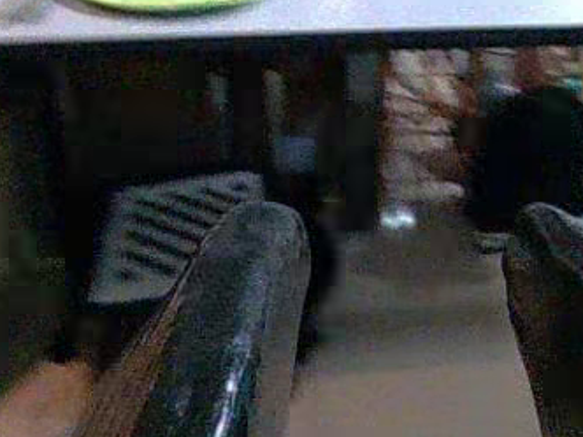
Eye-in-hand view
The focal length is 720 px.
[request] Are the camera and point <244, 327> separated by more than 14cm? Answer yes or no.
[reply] no
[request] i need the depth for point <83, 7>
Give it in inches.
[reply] approximately 29.7in
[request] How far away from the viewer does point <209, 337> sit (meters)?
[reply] approximately 0.069m
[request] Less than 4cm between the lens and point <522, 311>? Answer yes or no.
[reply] no
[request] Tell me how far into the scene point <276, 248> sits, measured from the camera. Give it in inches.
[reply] approximately 3.3in
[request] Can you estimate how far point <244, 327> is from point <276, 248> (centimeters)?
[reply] approximately 1.6cm
